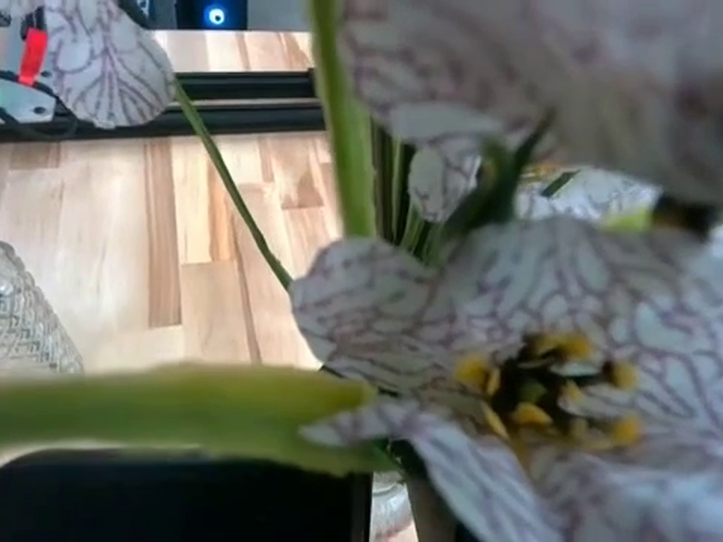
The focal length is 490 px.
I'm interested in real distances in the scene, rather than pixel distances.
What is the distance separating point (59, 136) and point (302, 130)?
0.716ft

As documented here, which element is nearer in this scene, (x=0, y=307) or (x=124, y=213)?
(x=0, y=307)

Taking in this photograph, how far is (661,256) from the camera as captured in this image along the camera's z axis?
72 mm

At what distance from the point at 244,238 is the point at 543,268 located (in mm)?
344

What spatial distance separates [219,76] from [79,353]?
311 millimetres

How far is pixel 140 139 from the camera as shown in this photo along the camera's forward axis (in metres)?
0.444

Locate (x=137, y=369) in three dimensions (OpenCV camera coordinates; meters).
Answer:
(-0.147, 0.065, 0.317)

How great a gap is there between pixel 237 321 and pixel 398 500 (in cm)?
18.0

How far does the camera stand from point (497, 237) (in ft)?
0.256

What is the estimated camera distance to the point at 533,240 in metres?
0.077

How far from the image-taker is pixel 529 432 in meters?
0.063

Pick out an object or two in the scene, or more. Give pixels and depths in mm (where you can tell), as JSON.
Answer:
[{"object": "green stalk", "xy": [92, 410]}, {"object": "white flower", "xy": [527, 347], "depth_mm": 77}]

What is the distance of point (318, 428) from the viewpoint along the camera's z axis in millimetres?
63

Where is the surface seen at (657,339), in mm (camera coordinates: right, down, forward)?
(44, 10, 74)

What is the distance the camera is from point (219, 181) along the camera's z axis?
430mm

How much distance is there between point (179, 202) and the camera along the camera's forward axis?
40.8cm

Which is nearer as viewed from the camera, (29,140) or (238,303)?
(238,303)

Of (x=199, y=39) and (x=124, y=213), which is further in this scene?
(x=199, y=39)
